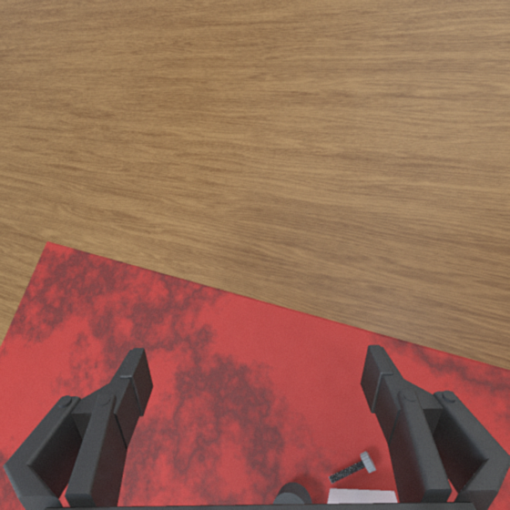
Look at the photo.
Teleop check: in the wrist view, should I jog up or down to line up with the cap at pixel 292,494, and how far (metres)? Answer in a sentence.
In the eye-in-hand camera, the up/down gap between the gripper's aim and the cap at pixel 292,494 is 0.179 m down.
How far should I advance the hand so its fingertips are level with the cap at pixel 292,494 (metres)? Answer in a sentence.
The approach-axis offset between the TCP and the cap at pixel 292,494 is 0.029 m.
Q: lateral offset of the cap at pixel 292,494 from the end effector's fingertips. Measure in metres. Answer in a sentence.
Taken left-right from the claw, the cap at pixel 292,494 is located 0.031 m right.
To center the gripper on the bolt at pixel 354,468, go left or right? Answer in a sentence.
For alignment with the bolt at pixel 354,468, the direction of travel is right.
